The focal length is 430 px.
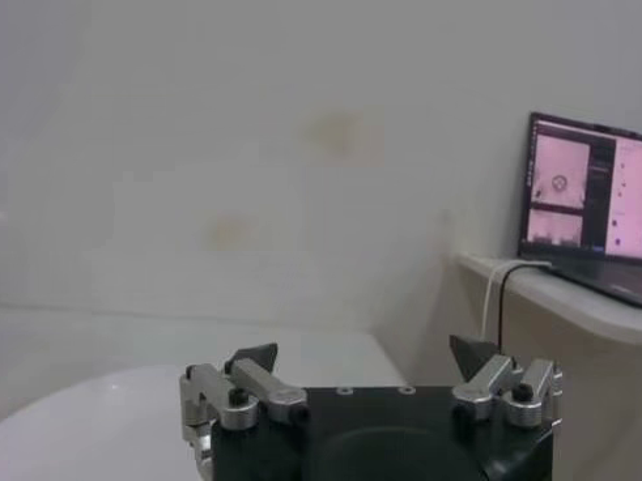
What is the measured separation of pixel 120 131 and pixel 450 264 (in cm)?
57.6

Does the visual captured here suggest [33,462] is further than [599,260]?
No

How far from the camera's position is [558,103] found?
29.90 inches

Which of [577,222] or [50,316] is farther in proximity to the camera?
[577,222]

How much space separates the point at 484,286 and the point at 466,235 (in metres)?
0.105

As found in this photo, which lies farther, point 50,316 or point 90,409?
point 50,316

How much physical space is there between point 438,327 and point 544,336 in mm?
231

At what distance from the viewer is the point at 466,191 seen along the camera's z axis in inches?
29.57

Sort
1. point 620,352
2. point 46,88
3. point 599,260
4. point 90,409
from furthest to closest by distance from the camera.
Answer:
point 620,352, point 599,260, point 46,88, point 90,409

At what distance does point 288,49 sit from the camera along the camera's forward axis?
670mm

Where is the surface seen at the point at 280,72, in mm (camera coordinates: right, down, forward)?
(-62, -259, 673)

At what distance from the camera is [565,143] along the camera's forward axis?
29.86 inches

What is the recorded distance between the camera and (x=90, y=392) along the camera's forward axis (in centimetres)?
42.1

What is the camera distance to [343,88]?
692mm

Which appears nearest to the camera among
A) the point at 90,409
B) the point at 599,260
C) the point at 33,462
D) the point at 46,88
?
the point at 33,462

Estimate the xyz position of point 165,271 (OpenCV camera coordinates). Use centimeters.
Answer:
(-24.1, 4.8, 68.4)

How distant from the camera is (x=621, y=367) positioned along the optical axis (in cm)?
85.9

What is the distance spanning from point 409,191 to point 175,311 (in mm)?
432

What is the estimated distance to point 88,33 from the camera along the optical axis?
63.2 cm

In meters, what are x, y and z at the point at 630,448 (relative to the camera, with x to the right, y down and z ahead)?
(0.682, 0.459, 0.892)

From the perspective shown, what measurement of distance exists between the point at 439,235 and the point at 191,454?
532mm

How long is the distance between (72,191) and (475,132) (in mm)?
649

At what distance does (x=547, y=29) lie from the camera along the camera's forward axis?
737 mm
